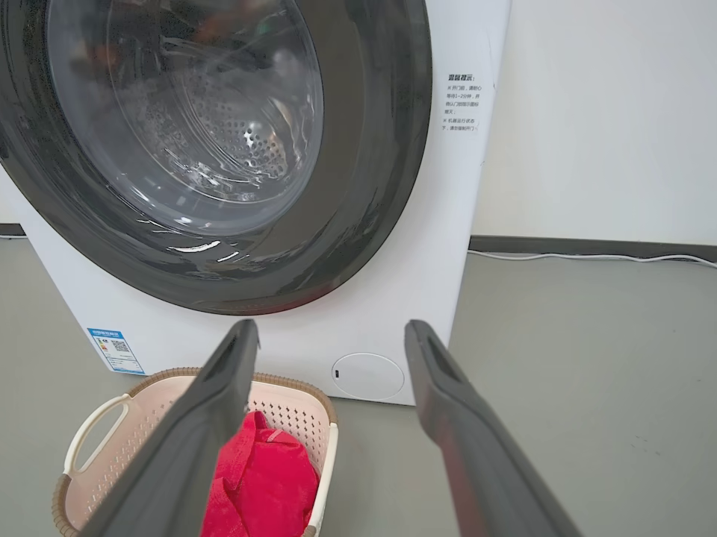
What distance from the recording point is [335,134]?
37.7cm

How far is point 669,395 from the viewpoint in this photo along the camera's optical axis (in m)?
0.663

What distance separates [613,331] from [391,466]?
1.882 feet

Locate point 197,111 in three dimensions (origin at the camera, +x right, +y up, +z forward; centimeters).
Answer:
(-19.2, 18.8, 43.7)

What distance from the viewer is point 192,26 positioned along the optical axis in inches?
15.12

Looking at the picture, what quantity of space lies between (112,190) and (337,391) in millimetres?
470

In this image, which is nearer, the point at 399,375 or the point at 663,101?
the point at 399,375

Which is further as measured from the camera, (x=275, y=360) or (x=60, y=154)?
(x=275, y=360)

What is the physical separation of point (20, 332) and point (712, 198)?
1.786 m

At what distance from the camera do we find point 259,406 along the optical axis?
520 millimetres

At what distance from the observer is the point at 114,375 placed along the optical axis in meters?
0.701

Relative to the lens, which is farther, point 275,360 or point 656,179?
point 656,179

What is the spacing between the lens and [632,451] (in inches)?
22.63

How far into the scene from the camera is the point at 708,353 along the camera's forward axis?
745 millimetres

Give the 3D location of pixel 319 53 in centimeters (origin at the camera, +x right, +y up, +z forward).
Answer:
(-3.6, 19.4, 34.3)

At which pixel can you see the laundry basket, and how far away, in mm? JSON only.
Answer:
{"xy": [287, 410], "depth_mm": 511}

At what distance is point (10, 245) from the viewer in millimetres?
1184

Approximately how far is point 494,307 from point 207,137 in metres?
0.704
